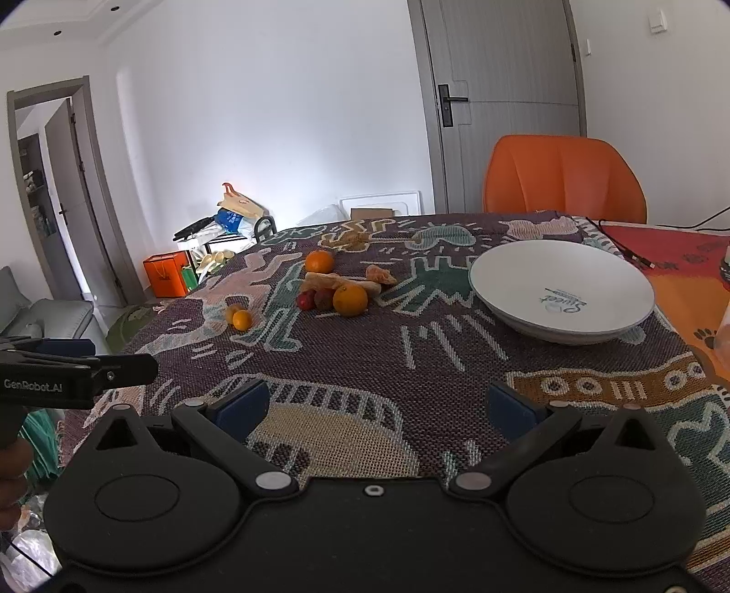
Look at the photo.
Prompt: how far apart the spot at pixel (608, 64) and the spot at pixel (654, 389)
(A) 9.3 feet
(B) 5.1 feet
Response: B

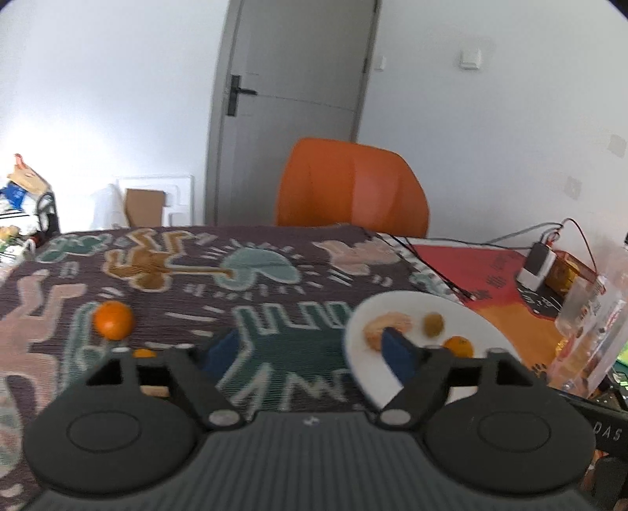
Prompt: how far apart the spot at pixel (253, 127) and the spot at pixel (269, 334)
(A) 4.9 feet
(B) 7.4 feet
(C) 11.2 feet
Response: A

